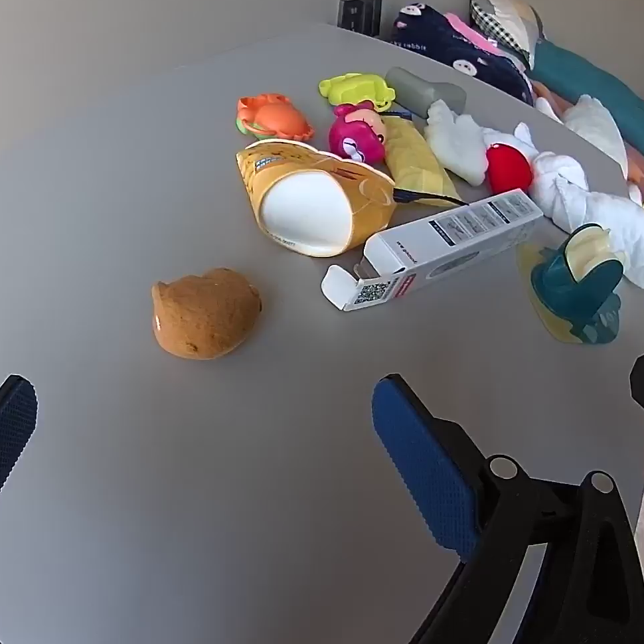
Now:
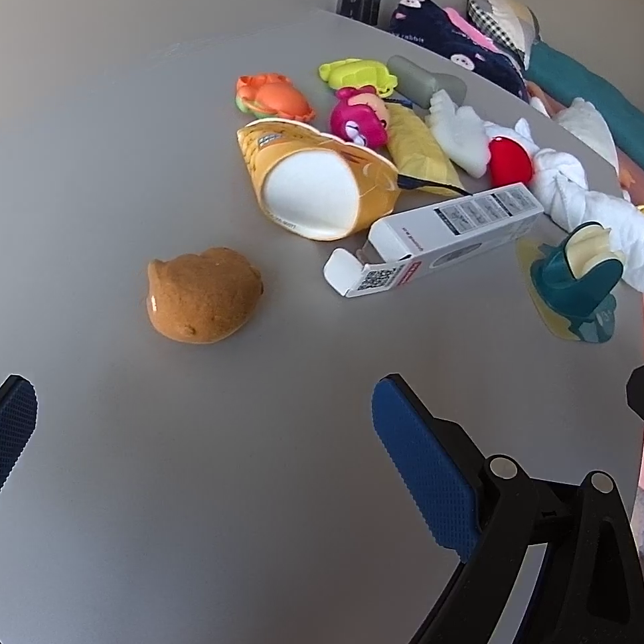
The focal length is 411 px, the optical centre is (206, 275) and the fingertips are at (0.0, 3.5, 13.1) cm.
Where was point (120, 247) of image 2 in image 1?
[127, 269]
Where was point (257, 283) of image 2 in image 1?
[256, 301]
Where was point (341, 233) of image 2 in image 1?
[337, 249]
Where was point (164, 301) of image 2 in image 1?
[167, 320]
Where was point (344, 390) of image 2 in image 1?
[343, 399]
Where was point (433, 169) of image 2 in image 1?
[430, 181]
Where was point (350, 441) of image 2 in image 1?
[351, 448]
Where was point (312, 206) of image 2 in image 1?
[307, 225]
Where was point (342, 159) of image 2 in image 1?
[335, 178]
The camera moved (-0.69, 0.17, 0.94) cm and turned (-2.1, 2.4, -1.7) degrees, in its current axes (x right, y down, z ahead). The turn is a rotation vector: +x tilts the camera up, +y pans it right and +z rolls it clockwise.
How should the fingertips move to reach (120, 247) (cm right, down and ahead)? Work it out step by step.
Same point in image 1: (127, 269)
Lens distortion: too large to triangulate
Depth by eye ≈ 19.1 cm
Right of the camera = (x - centre x) · depth / focal length = (120 - 206) · 19.1 / 411 = -4.0 cm
Down from the camera = (y - centre y) · depth / focal length = (247 - 275) · 19.1 / 411 = -1.3 cm
Offset = (right, down, depth) - fingertips = (-4.0, -1.3, 19.1) - (0.0, 3.5, 13.1) = (-4.0, -4.8, 6.0) cm
Between the fingers? no
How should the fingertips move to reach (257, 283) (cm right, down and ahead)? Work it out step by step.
Same point in image 1: (256, 301)
Lens distortion: small
Corrected for the turn = (256, 301) rotated by (2.1, -2.4, 1.7) degrees = (238, 287)
Shift in x = 238 - 257 = -19 px
Pixels from centre = 238 - 206 = 32 px
Depth = (focal length · move right - pixels from centre · move ahead) / shift = (411 · (-0.69) - 32 · 0.94) / (-19) = (-283.59 - 30.08) / (-19) = -313.67 / (-19) = 16.5 cm
Right of the camera = (x - centre x) · depth / focal length = (257 - 206) · 16.5 / 411 = 2.0 cm
Down from the camera = (y - centre y) · depth / focal length = (283 - 275) · 16.5 / 411 = 0.3 cm
Offset = (right, down, depth) - fingertips = (2.0, 0.3, 16.5) - (0.0, 3.5, 13.1) = (2.0, -3.2, 3.4) cm
Between the fingers? no
